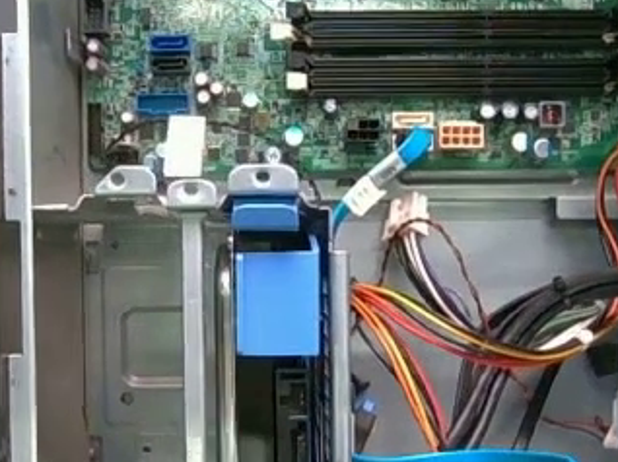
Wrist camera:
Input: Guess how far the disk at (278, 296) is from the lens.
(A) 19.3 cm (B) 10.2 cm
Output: (A) 19.3 cm
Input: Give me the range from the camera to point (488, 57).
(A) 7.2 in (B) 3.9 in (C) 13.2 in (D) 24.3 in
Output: (C) 13.2 in
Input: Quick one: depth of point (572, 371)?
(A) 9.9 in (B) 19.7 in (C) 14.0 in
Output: (C) 14.0 in
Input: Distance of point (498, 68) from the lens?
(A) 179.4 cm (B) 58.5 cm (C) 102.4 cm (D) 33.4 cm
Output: (D) 33.4 cm
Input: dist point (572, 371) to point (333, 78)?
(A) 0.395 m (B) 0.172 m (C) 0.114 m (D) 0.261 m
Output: (B) 0.172 m
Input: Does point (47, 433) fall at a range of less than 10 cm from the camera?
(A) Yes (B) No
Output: (B) No
